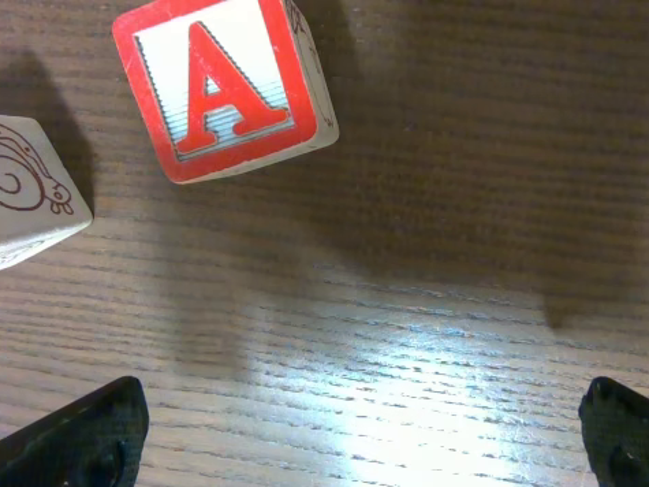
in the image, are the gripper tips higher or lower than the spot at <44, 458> higher
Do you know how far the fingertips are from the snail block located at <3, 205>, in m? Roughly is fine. 0.08
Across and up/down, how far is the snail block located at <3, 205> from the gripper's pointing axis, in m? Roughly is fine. 0.07 to the left, then 0.04 up
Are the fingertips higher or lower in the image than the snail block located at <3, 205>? lower
